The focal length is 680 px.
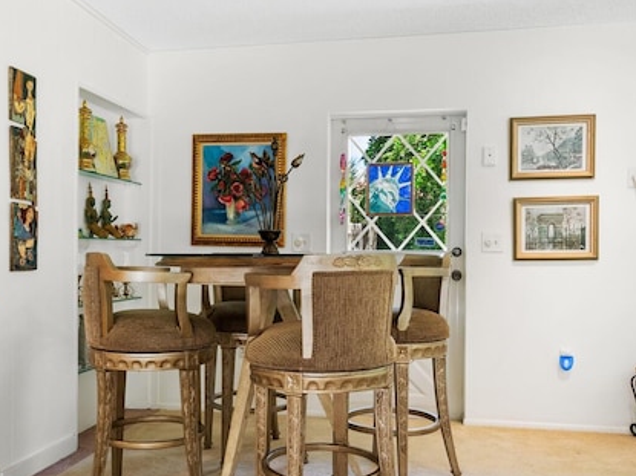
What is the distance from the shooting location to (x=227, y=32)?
4270mm

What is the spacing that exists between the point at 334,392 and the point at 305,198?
240 centimetres

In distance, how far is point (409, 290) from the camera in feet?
9.27

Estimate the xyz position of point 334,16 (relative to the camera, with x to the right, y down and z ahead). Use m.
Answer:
(0.09, -1.29, 4.01)

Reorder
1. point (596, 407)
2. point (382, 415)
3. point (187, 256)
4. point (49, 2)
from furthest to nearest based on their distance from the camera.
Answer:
1. point (596, 407)
2. point (49, 2)
3. point (187, 256)
4. point (382, 415)

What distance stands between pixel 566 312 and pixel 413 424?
1145 mm

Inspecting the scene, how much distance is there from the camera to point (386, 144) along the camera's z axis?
14.9 ft

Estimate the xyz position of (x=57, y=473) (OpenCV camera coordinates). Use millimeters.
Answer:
(-1223, 1107, 3082)

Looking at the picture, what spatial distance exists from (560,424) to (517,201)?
54.0 inches

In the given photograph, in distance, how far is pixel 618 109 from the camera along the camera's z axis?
418 cm

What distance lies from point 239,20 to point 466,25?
1363 mm

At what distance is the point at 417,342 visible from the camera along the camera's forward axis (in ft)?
9.32

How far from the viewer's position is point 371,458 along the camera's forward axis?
2.38m

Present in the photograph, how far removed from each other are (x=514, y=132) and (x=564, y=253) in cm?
79

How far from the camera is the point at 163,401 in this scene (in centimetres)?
463

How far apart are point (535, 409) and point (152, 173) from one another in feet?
9.50

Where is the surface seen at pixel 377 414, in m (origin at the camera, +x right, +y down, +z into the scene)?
(0.20, 0.59, 2.27)

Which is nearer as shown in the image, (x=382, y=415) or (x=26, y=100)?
(x=382, y=415)

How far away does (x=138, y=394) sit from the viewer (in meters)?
4.51

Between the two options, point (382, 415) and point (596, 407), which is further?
point (596, 407)

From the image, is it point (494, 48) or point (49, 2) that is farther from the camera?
point (494, 48)

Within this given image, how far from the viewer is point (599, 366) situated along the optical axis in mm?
4132

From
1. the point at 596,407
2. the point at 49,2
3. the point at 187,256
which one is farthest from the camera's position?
the point at 596,407
